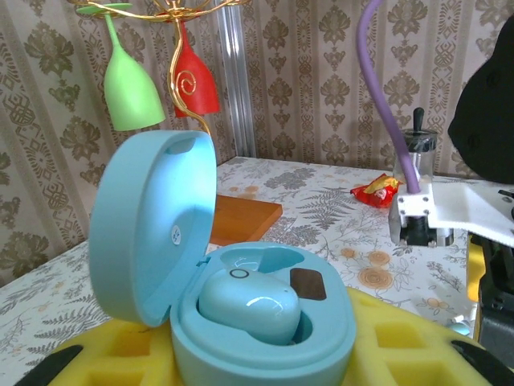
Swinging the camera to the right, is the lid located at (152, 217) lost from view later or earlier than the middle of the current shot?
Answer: earlier
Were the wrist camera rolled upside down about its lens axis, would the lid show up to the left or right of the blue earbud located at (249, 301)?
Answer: right
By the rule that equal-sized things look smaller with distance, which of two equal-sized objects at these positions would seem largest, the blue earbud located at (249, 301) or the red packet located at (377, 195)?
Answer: the blue earbud
